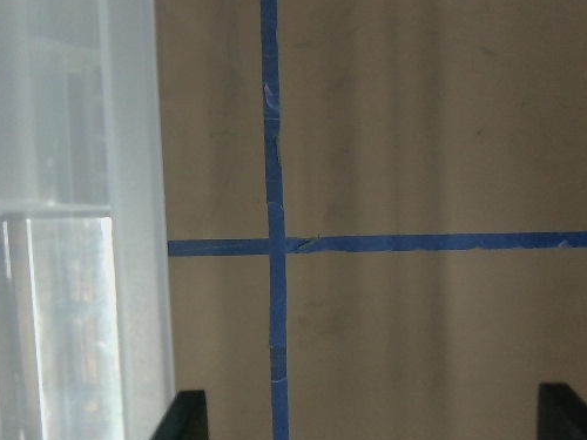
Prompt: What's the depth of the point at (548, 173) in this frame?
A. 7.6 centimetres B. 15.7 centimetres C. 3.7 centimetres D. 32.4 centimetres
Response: D

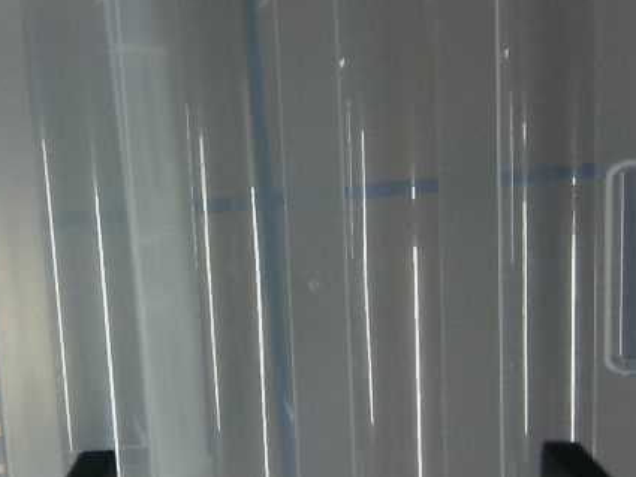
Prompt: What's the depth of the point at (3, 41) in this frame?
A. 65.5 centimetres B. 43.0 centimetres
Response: B

